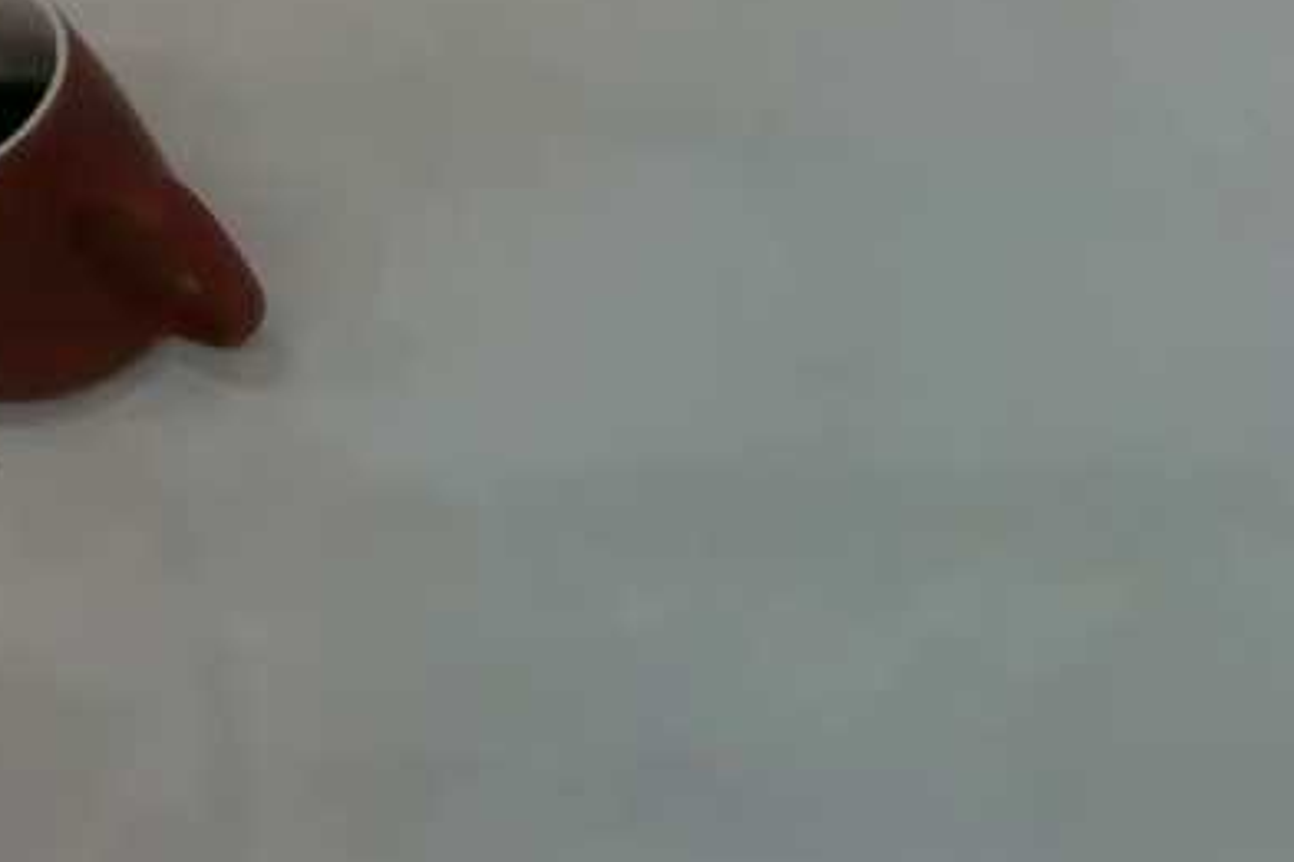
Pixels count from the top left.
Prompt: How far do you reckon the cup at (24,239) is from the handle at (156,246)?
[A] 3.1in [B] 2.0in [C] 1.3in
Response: C

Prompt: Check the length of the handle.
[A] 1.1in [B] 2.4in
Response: B

